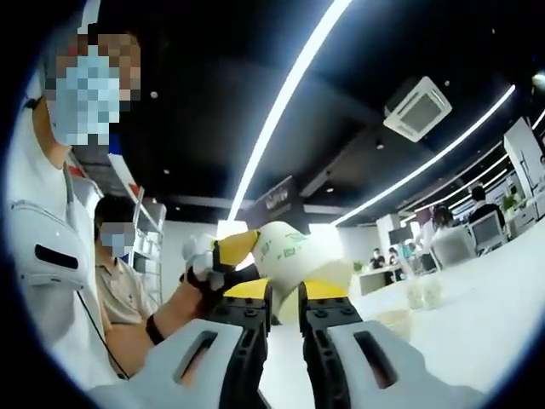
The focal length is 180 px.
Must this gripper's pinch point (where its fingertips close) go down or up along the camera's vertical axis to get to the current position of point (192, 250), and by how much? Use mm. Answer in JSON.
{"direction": "down", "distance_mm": 30}

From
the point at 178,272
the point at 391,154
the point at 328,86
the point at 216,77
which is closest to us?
the point at 216,77

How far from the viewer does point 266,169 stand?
12.248ft

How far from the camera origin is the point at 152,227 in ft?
8.789

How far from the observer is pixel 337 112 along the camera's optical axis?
8.182 ft

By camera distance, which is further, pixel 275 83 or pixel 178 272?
pixel 178 272

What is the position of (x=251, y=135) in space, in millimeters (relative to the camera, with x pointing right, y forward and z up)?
(-486, 2745, 1022)

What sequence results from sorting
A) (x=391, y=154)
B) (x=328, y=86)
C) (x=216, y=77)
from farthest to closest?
1. (x=391, y=154)
2. (x=328, y=86)
3. (x=216, y=77)

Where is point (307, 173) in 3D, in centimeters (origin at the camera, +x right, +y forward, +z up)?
(57.7, 396.3, 56.3)

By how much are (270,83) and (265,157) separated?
1.563 metres

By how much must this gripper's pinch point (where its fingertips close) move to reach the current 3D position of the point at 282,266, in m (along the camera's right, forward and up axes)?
(-0.011, 0.003, 0.004)

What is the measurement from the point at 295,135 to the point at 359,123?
1.152 metres

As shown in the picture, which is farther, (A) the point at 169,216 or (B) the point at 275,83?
(A) the point at 169,216

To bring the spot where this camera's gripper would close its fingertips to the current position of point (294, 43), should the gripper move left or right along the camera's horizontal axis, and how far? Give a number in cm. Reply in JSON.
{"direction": "right", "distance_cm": 12.9}

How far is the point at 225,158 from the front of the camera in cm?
314.3

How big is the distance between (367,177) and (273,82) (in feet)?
10.974

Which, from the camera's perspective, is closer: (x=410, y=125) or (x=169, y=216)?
(x=410, y=125)

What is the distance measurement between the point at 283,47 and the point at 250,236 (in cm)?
223.2

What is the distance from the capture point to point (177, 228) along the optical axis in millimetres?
4691

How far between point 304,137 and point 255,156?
3.181 feet

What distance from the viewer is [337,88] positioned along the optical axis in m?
2.094

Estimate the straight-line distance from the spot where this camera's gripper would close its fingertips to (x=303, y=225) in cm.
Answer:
89.5

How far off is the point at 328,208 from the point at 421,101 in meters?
4.341

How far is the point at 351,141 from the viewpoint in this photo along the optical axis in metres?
3.079

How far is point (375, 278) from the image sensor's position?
390.4cm

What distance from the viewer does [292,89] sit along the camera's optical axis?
5.351ft

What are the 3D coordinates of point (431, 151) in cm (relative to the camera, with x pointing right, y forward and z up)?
(360.1, 312.3, 114.4)
